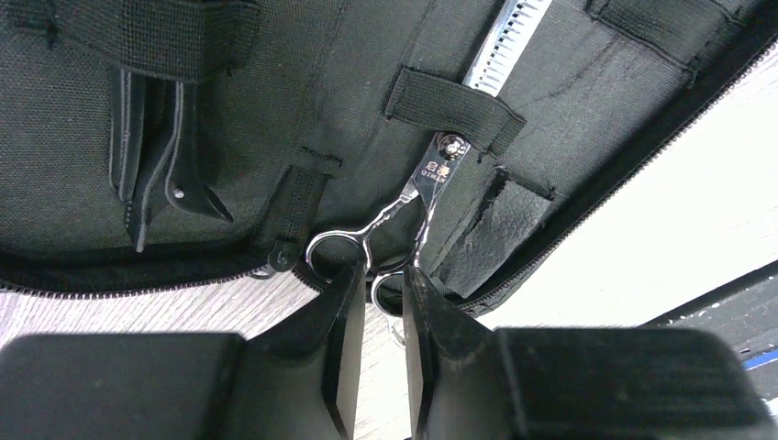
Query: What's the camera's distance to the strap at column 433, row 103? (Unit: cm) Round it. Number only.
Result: 12
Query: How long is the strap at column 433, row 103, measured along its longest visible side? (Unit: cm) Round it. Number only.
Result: 4
